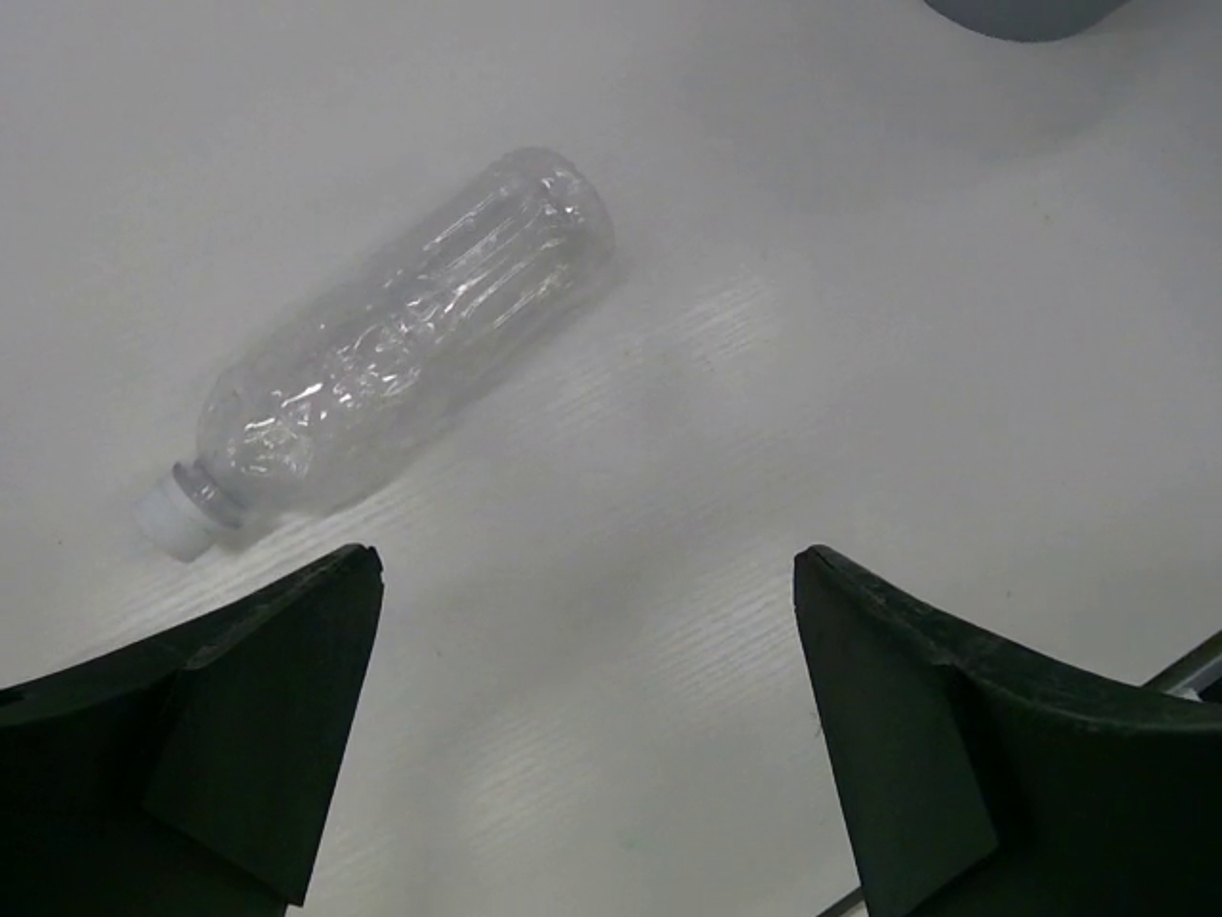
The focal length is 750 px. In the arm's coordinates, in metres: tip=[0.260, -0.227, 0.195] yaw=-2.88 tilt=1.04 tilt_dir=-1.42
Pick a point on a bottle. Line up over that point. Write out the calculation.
Bottle: at (312, 421)
Going straight down, the gripper lands at: (526, 565)
Error right in the picture ≈ -0.081 m
Error up in the picture ≈ 0.051 m
Picture right, in the arm's axes = (cos(yaw), sin(yaw)) = (cos(-2.88), sin(-2.88)) = (-0.966, -0.259)
Picture up, in the arm's axes = (-sin(yaw), cos(yaw)) = (0.259, -0.966)
Move = error right × picture right + error up × picture up = -0.081 × (-0.966, -0.259) + 0.051 × (0.259, -0.966) = (0.091, -0.028) m
Target = tip + move = (0.260, -0.227) + (0.091, -0.028) = (0.351, -0.255) m
Length of the move = √(0.091² + (-0.028)²) = 0.095 m
Lined up already (within 0.02 m)? 0.095 ≥ 0.02, so no
